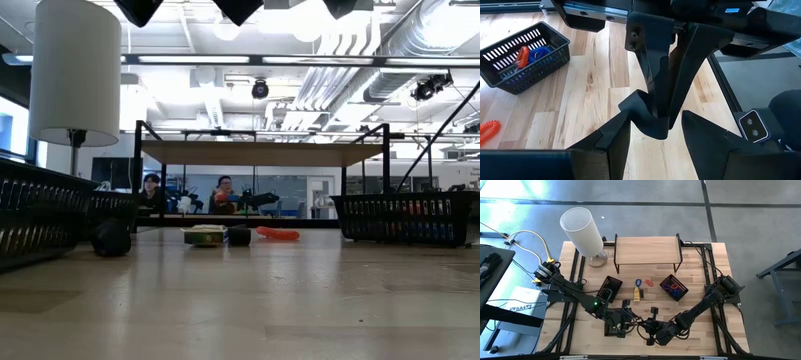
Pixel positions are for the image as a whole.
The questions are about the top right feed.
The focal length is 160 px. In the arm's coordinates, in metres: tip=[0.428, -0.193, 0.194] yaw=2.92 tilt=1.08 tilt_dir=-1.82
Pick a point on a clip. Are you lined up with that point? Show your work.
Clip: at (650, 117)
Going straight down, the gripper lands at: (656, 119)
Gap right in the picture ≈ -0.004 m
Gap up in the picture ≈ 0.000 m
Picture right, in the arm's axes = (cos(yaw), sin(yaw)) = (cos(2.92), sin(2.92)) = (-0.976, 0.220)
Picture up, in the arm's axes = (-sin(yaw), cos(yaw)) = (-0.220, -0.976)
Move = gap right * picture right + gap up * picture up = -0.004 * (-0.976, 0.220) + 0.000 * (-0.220, -0.976) = (0.004, -0.001) m
New position = tip + move = (0.428, -0.193) + (0.004, -0.001) = (0.432, -0.194) m
Length of the move = sqrt(0.004^2 + (-0.001)^2) = 0.004 m
Lined up (within 0.02 m)? 0.004 < 0.02, so yes
